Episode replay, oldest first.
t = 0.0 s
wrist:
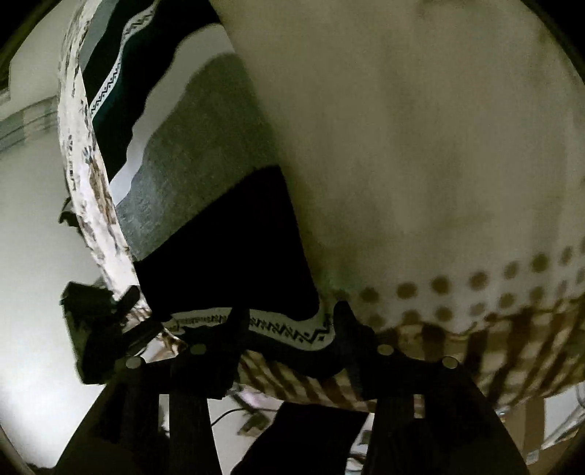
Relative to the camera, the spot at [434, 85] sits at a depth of 5 cm.
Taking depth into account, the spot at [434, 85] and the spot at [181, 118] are 13 cm apart.
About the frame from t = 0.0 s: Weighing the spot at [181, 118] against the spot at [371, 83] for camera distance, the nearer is the spot at [371, 83].
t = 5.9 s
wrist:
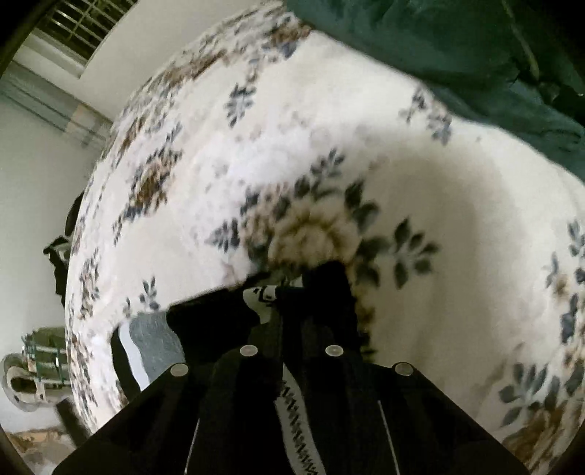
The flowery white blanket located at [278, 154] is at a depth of 22 cm.
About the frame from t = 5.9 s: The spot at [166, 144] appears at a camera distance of 32 cm.
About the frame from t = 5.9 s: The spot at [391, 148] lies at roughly 17 cm from the camera.
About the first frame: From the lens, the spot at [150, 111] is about 12 cm away.
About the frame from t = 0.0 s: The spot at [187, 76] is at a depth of 9 cm.
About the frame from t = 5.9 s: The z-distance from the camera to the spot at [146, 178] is 32 cm.
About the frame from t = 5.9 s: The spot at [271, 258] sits 19 cm from the camera.
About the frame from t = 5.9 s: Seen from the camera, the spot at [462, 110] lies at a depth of 15 cm.
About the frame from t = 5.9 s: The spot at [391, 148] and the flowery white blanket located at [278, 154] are 11 cm apart.
